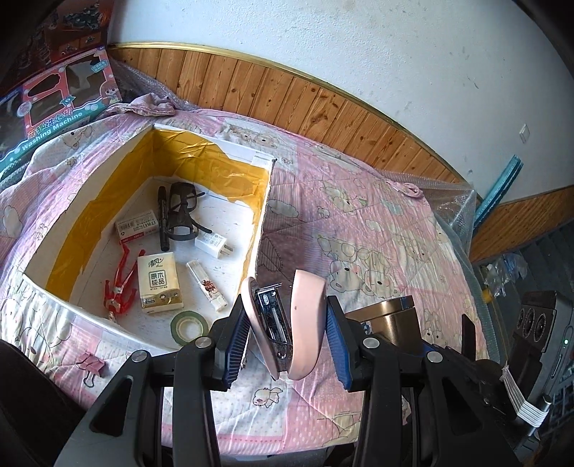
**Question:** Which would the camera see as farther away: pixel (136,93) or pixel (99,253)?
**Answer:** That would be pixel (136,93).

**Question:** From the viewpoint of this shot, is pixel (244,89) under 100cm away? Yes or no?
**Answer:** yes

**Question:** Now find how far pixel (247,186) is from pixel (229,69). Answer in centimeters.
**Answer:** Best guess: 47.7cm.

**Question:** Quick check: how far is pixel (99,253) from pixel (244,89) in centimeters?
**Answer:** roughly 62.8cm

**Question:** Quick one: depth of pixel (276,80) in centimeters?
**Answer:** It's 55.6cm away.

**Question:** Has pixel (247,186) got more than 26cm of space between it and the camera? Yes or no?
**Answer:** yes

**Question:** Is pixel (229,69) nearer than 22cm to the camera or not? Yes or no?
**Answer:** no

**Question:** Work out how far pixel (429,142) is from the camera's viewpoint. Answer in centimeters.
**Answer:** Approximately 68.4cm.

